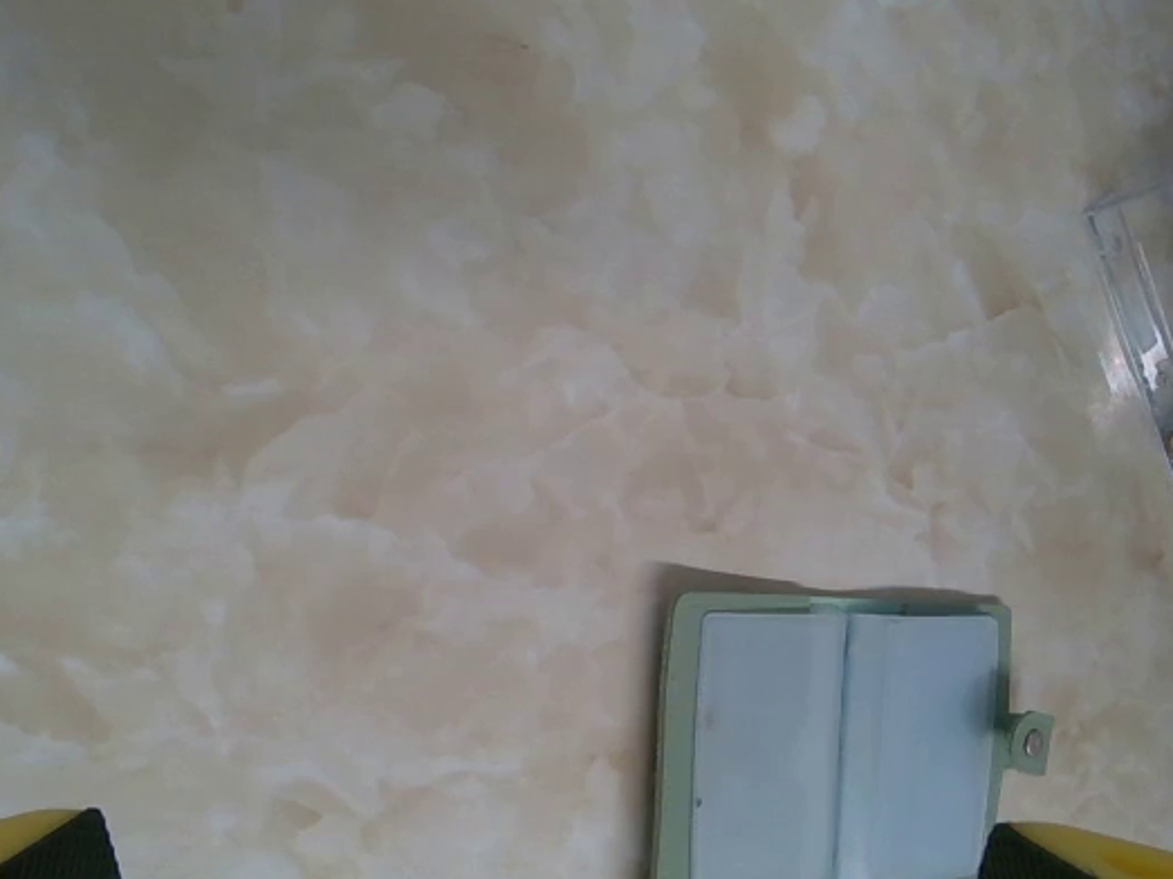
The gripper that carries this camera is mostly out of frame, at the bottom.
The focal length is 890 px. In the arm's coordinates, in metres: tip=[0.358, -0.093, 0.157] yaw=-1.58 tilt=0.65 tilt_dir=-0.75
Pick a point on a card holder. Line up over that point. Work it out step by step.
Card holder: pixel (835, 768)
Spot straight below the gripper: (283, 678)
Offset right in the image ~ 0.173 m
Offset up in the image ~ -0.038 m
Image right, in the arm's axes = (cos(yaw), sin(yaw)) = (cos(-1.58), sin(-1.58)) = (-0.009, -1.000)
Image up, in the arm's axes = (-sin(yaw), cos(yaw)) = (1.000, -0.009)
Move = offset right * image right + offset up * image up = 0.173 * (-0.009, -1.000) + (-0.038) * (1.000, -0.009) = (-0.040, -0.173) m
New position = tip + move = (0.358, -0.093) + (-0.040, -0.173) = (0.318, -0.266) m
Length of the move = sqrt((-0.040)**2 + (-0.173)**2) = 0.178 m
Already lined up (within 0.02 m)? 0.178 >= 0.02, so no
